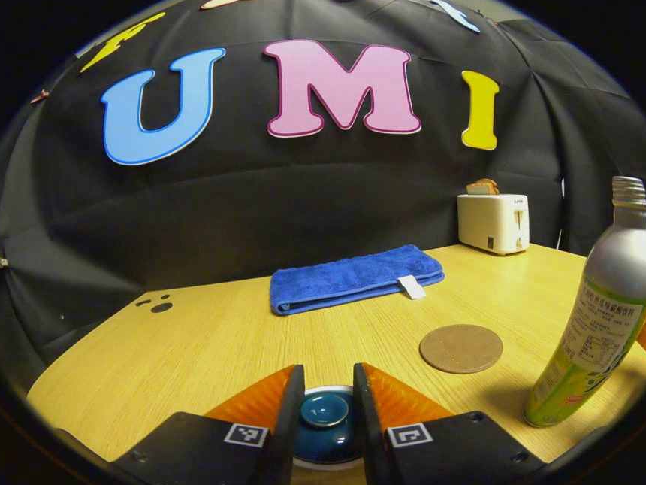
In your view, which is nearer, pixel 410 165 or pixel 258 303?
pixel 258 303

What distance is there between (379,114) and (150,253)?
678 mm

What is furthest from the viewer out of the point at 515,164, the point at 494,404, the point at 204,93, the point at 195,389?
the point at 515,164

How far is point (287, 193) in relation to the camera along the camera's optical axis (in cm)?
52.6

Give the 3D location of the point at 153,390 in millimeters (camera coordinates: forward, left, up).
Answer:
(175, 202, -190)

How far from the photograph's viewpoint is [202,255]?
1.767 feet

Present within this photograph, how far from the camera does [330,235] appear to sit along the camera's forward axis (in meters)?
0.588

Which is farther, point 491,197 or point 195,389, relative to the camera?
point 491,197

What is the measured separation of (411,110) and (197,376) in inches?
28.12

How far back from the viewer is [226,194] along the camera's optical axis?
0.494 m

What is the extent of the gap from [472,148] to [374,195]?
36.1 centimetres

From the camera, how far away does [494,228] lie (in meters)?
0.495

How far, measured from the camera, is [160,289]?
54.6cm

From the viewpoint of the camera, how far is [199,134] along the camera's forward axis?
419mm

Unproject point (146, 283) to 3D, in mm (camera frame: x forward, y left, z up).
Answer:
(528, 493, -116)

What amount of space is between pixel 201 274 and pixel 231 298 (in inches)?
5.65

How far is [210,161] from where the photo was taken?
45.4cm
